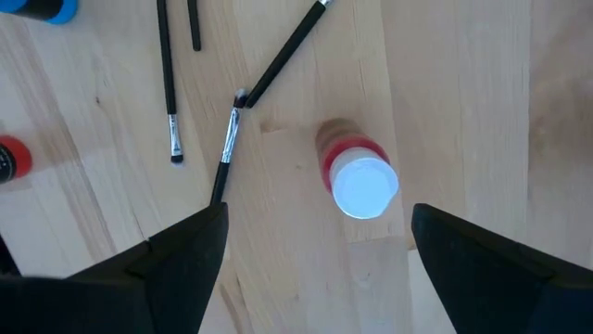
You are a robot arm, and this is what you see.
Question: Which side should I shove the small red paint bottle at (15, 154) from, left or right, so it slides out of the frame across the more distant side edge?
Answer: Left

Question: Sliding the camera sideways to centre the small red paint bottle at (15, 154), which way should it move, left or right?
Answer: Left

